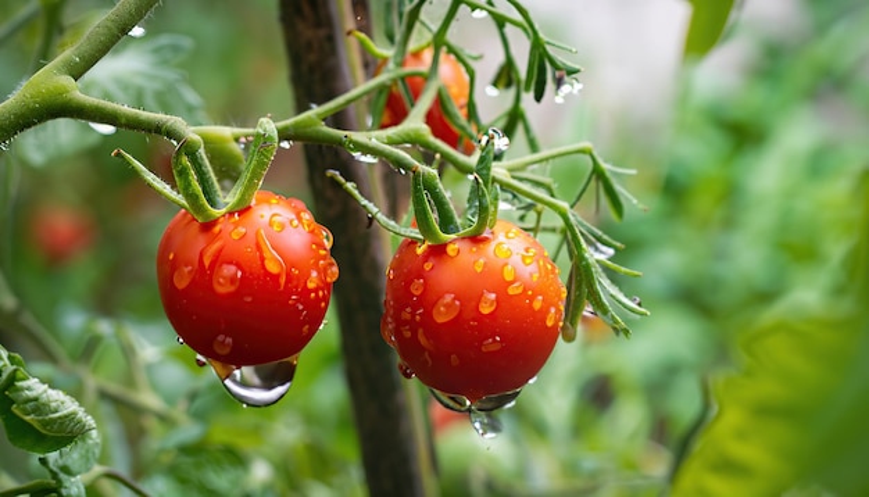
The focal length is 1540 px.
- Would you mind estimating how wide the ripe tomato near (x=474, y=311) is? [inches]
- Looks like 1.2 inches.
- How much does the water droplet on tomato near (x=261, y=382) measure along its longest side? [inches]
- Approximately 0.5 inches.
